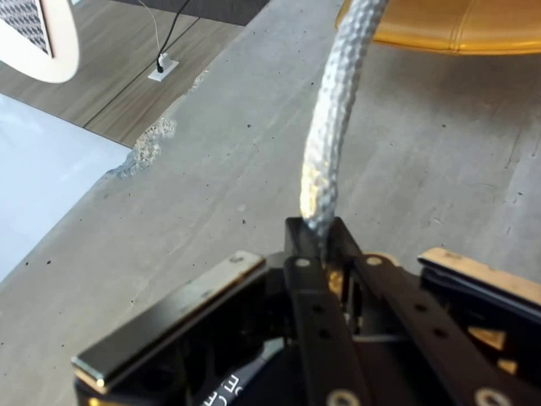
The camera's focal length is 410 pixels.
Please report the distance between the lens and point (61, 116). Round it.
about 6 feet
How far off is point (109, 186) from whoever took this picture? Round it.
about 2 feet
Say which is nearer to the lens: point (1, 349) or point (141, 53).
point (1, 349)
I wonder if point (389, 92) is further away from the camera than point (153, 73).
no
How long would a straight line from point (61, 116) to point (389, 92) be? Round it.
about 6 feet
